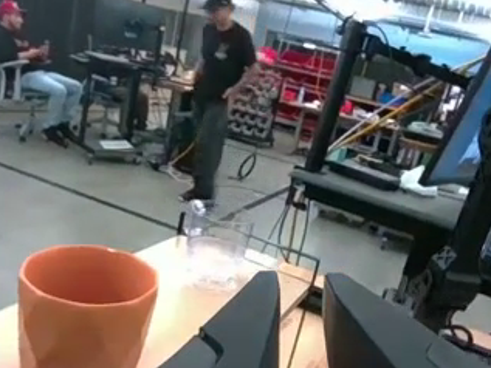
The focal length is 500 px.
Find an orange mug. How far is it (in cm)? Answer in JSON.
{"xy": [89, 285], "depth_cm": 34.8}
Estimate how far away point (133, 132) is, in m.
4.827
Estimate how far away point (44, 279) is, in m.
0.321
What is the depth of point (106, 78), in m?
4.691
